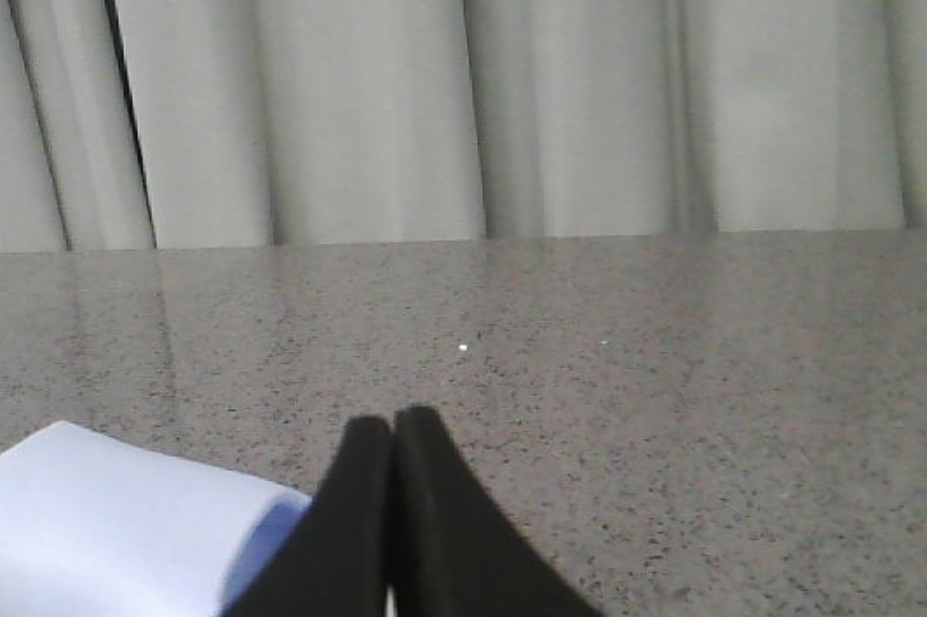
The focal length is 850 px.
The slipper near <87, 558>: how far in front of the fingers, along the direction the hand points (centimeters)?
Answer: 7.8 centimeters.
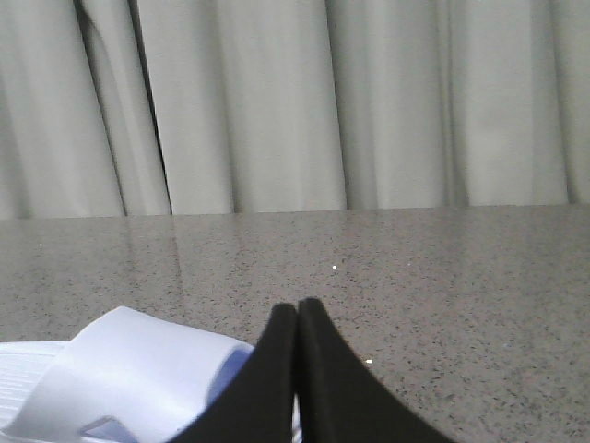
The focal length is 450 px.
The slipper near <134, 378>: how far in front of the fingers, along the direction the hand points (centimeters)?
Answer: 7.8 centimeters.
